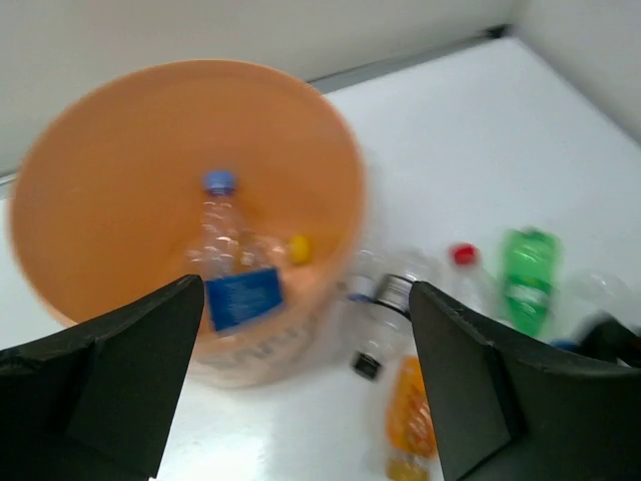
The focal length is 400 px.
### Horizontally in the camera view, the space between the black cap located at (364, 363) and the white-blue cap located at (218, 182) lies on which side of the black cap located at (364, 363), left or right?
left

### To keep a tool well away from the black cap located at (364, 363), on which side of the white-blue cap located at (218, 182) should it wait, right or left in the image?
left

